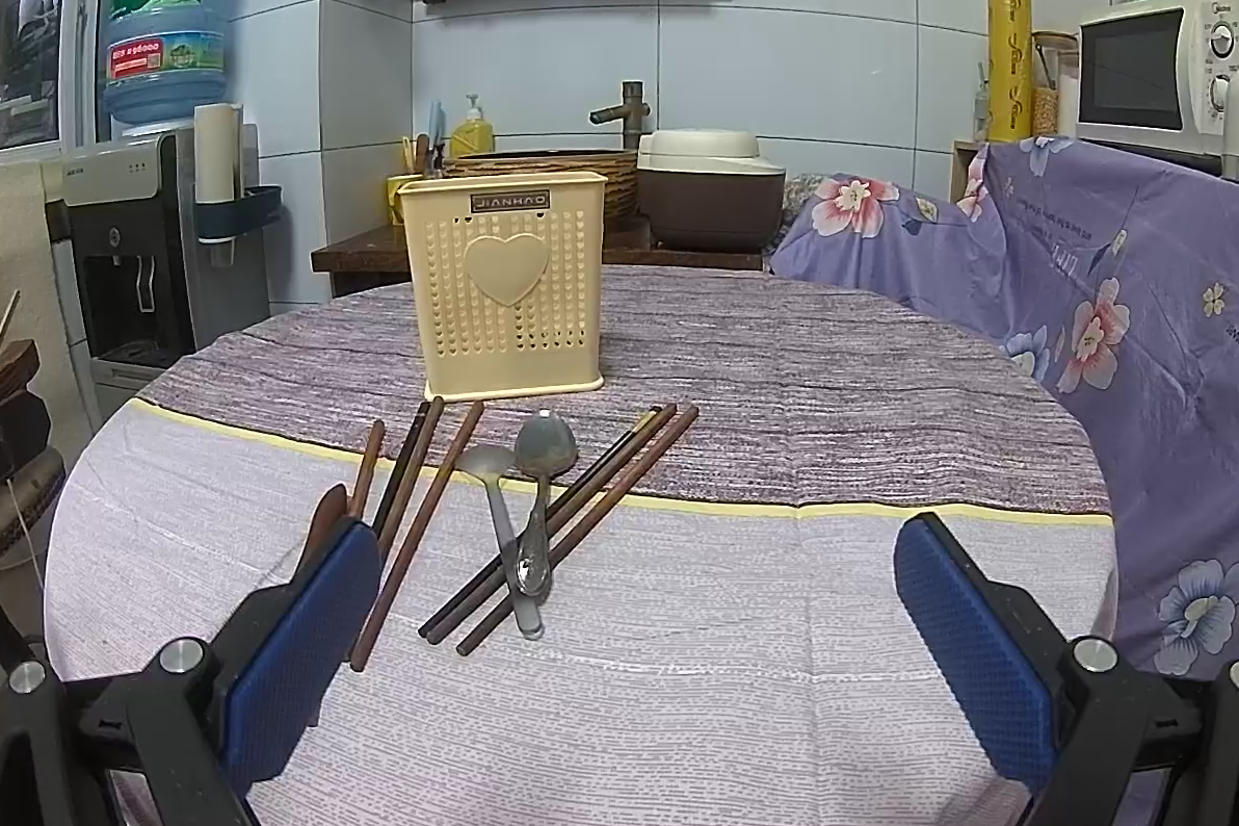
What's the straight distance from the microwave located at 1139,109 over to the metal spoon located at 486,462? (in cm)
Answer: Roughly 103.6 centimeters.
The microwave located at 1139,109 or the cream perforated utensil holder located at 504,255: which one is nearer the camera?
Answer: I'd say the cream perforated utensil holder.
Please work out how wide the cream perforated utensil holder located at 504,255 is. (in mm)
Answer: Maybe 130 millimeters.
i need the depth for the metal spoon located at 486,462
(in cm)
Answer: About 36.4 centimeters from the camera.
